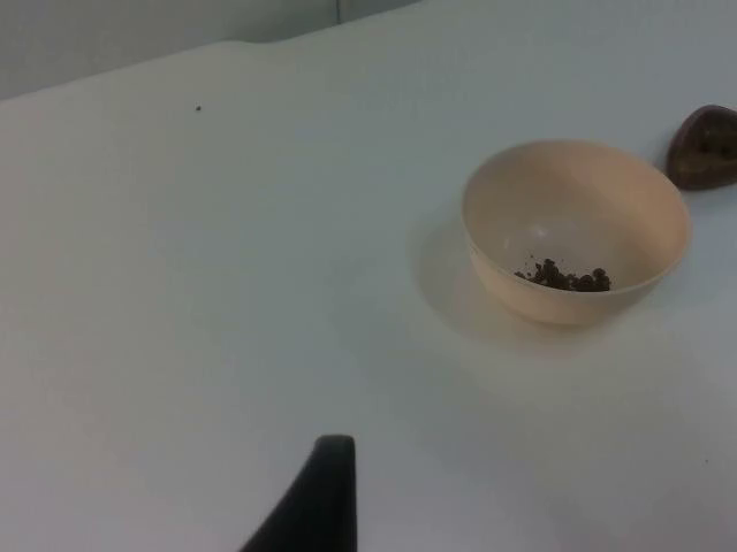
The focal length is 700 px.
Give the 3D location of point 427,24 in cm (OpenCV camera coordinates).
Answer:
(5.7, -27.7, 74.4)

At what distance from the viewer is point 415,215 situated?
0.56 meters

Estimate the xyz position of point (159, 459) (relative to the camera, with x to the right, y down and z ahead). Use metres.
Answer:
(-0.128, 0.103, 0.427)

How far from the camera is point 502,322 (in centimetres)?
49.1

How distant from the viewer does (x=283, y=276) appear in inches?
20.53

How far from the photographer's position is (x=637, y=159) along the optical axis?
1.604 feet

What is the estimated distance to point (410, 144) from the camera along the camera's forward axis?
0.62m

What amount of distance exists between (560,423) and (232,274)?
254 millimetres

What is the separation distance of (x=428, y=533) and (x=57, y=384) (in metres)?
0.26

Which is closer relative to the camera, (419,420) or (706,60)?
(419,420)

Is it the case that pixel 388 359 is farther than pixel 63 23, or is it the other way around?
pixel 63 23

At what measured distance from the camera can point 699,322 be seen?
488 millimetres

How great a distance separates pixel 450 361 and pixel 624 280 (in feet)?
0.46

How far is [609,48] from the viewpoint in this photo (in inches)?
27.82

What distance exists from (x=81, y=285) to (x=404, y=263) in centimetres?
23.7

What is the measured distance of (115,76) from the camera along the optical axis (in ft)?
2.27

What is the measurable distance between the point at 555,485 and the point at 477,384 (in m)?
0.08

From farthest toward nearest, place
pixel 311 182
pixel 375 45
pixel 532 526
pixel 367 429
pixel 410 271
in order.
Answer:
pixel 375 45
pixel 311 182
pixel 410 271
pixel 367 429
pixel 532 526

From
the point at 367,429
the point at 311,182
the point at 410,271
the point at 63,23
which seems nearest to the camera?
the point at 367,429

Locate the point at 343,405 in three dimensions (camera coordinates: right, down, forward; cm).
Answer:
(-1.9, 7.5, 45.0)

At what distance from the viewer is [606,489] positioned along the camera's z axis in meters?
0.41

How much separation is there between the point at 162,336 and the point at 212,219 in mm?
117

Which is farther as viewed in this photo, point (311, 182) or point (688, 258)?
point (311, 182)
